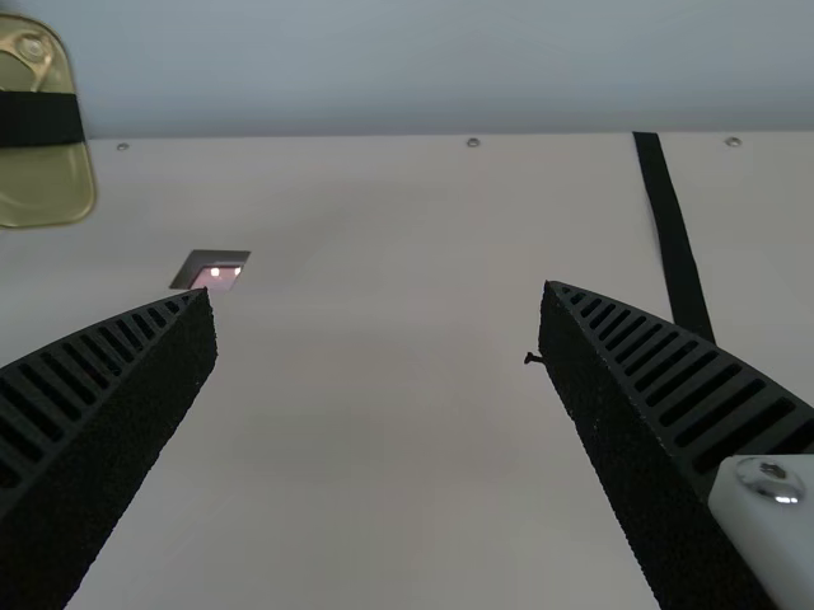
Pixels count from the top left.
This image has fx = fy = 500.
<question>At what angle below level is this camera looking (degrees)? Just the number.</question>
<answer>49</answer>
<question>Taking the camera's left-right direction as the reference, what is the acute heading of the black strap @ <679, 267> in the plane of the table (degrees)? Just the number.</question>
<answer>81</answer>
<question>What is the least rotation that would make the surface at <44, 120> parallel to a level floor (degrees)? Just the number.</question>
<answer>66</answer>
